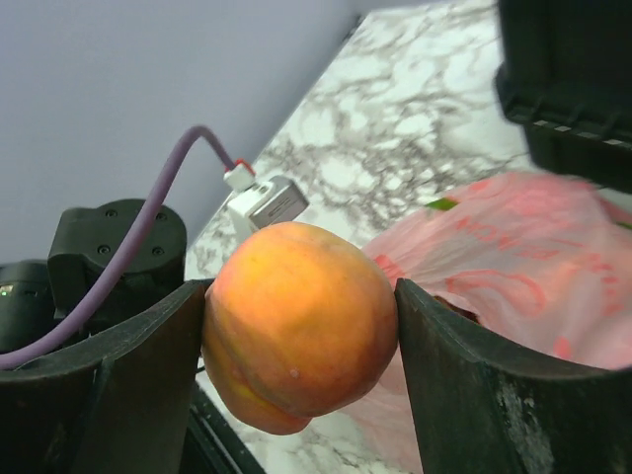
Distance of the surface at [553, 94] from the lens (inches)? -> It's roughly 11.6 inches from the lens.
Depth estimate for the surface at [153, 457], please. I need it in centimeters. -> It's about 9.5 centimeters away.
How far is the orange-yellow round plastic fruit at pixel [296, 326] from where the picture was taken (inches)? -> I'd estimate 4.5 inches.
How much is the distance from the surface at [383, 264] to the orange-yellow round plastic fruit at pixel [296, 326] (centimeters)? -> About 23.2 centimeters.
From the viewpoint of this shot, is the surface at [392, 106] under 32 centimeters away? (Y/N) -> N.
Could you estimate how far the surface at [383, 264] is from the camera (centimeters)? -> Close to 33.8 centimeters.
